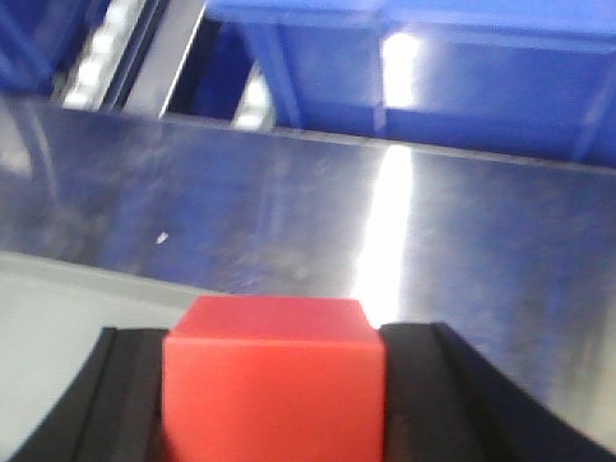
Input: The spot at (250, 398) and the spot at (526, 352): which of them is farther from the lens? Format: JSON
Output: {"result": "spot at (526, 352)"}
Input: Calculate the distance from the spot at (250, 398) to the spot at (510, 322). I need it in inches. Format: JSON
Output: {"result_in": 12.6}
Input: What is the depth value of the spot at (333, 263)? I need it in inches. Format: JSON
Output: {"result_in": 16.5}
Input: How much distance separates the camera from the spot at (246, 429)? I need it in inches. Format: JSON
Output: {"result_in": 3.7}
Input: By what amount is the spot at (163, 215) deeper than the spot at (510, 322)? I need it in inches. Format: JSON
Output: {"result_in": 2.7}
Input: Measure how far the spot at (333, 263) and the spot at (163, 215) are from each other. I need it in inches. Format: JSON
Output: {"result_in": 5.1}
